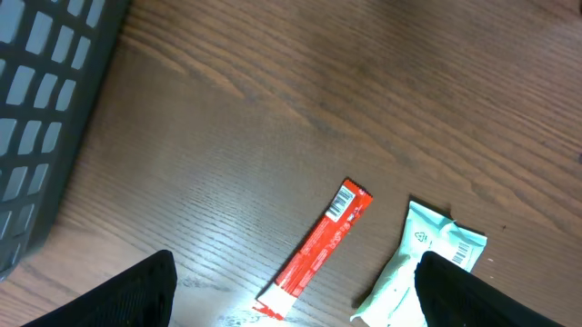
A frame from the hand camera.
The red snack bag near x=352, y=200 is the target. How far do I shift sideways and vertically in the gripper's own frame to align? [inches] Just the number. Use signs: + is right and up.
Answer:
[2.3, -3.3]
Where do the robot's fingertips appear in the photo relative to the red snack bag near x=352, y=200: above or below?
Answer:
below
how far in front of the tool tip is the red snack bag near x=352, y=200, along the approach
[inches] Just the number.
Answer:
6.7
